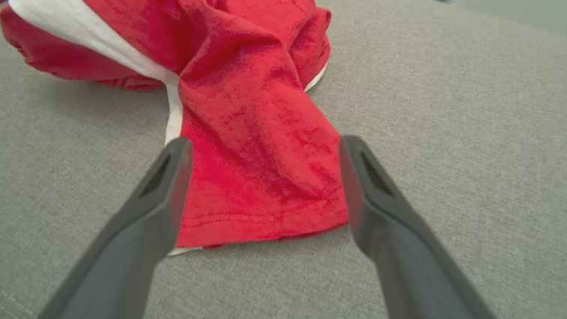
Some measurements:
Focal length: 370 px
For this image, determine the depth of the point at 55,184.
Answer: Approx. 9.1in.
whether the point at 74,159 is farther from the viewer than the point at 311,308
Return a boolean.
Answer: True
Depth to the point at 72,16, please.
Answer: Approx. 7.5in.
The point at 55,184 and the point at 72,16: distance?
Answer: Approx. 4.3in.
